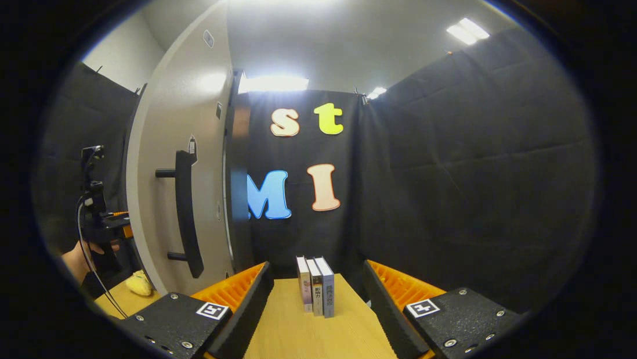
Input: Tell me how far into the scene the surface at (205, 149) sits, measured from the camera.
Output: Roughly 0.290 m.
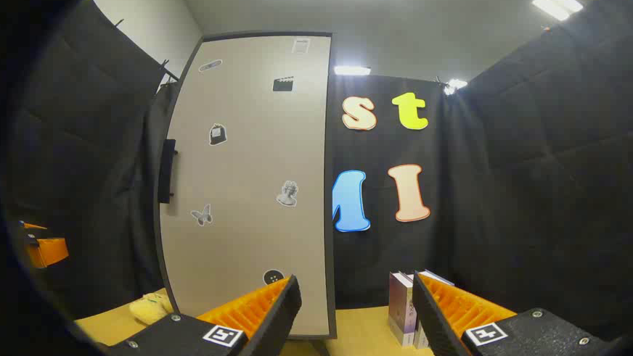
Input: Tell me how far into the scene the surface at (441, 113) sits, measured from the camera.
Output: Roughly 1.026 m.
